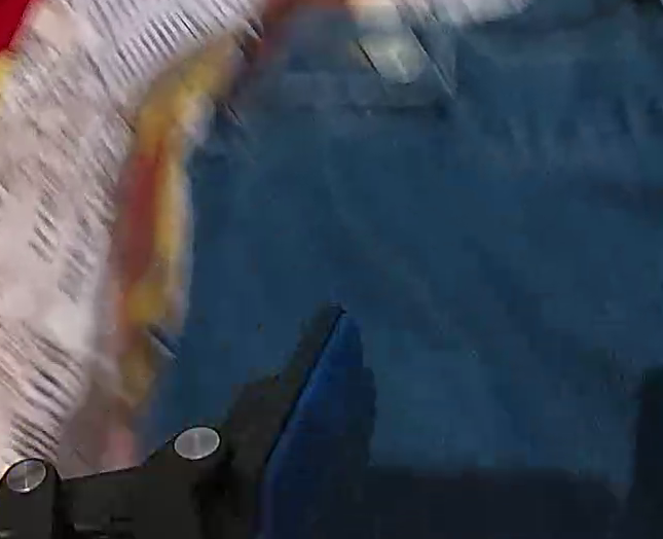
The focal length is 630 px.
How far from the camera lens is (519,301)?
174mm

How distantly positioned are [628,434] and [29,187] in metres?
0.240

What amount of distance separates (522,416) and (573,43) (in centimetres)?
12.4

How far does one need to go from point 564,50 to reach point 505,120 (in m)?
0.033

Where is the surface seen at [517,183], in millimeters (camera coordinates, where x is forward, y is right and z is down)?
(186, 57, -26)

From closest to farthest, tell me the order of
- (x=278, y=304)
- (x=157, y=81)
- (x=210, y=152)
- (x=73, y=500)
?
(x=73, y=500) → (x=278, y=304) → (x=210, y=152) → (x=157, y=81)

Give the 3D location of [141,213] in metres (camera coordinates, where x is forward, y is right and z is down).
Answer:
(0.230, -0.072, -0.018)

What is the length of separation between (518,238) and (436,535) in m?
0.089

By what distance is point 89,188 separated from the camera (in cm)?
24.1

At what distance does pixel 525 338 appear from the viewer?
171mm

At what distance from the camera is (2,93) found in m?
0.279

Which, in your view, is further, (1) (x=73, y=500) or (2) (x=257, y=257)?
(2) (x=257, y=257)

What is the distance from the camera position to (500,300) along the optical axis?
0.176 m

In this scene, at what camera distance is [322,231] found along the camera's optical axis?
0.198 m

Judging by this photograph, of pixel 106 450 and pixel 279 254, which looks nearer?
pixel 279 254

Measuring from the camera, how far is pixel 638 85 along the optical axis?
0.176 metres

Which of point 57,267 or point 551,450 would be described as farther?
point 57,267

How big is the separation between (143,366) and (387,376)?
0.096m

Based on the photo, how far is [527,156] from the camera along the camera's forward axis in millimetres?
188

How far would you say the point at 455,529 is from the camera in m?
0.160

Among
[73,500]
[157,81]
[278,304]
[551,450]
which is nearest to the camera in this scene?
[73,500]

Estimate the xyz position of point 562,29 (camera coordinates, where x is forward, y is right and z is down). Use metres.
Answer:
(0.196, 0.078, -0.083)

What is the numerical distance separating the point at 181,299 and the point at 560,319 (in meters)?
0.127
